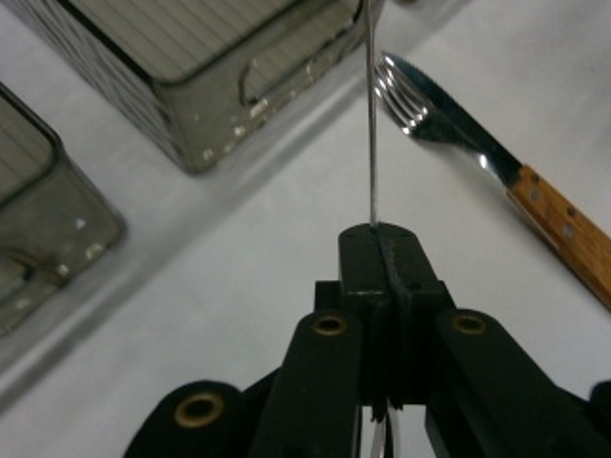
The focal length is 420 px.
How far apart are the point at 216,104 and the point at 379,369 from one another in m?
0.13

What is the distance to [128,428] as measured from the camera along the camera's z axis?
0.593ft

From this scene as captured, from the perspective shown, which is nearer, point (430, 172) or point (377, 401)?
point (377, 401)

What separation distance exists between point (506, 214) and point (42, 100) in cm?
25.8

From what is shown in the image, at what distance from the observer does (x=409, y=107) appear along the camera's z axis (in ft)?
0.80

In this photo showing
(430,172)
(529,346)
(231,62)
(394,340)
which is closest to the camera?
(394,340)

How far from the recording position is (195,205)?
0.703 ft

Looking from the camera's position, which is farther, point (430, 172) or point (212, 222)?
point (430, 172)

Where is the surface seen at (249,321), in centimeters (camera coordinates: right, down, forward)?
(-2.6, 4.4, 19.9)

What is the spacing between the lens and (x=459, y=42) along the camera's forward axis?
0.27 m

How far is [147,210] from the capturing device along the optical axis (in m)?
0.21

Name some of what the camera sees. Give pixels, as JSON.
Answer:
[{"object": "spoon handle", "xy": [373, 115]}]

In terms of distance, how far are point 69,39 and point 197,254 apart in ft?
0.35

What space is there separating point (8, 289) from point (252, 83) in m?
0.12

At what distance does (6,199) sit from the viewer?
131mm

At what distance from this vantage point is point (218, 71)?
15.7 cm

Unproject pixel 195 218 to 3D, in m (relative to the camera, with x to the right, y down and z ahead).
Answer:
(-0.054, -0.005, 0.212)

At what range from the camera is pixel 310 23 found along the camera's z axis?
18.4 centimetres
